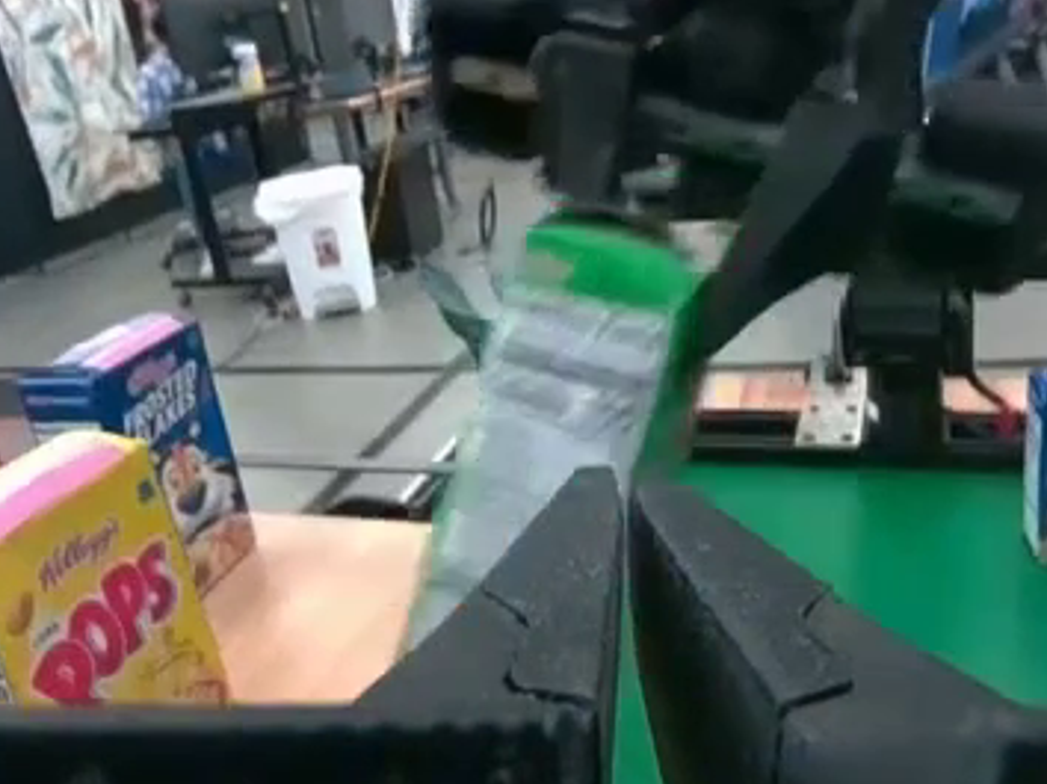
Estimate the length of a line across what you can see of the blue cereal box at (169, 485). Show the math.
Real span: about 12.6 cm
Endpoints: (94, 336), (216, 579)
Span in pixels = sqrt((216 - 94)^2 + (579 - 336)^2) = 272 px
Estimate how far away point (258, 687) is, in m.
0.38
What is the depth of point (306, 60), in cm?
503.7
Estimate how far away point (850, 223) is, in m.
0.26
